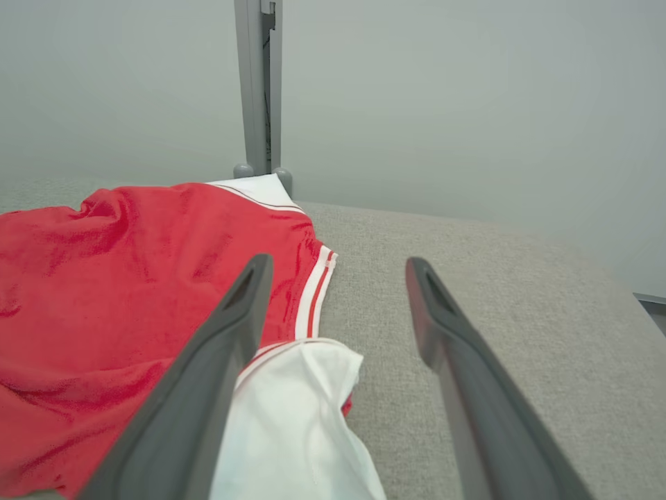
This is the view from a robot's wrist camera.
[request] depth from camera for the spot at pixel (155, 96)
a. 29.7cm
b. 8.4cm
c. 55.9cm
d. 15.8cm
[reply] c.
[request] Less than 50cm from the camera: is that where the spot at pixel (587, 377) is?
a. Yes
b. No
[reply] a.
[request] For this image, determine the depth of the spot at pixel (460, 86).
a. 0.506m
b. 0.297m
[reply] a.
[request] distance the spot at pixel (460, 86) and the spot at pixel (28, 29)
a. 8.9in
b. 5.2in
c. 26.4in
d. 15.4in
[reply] c.
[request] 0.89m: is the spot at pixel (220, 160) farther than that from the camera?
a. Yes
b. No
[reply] b.
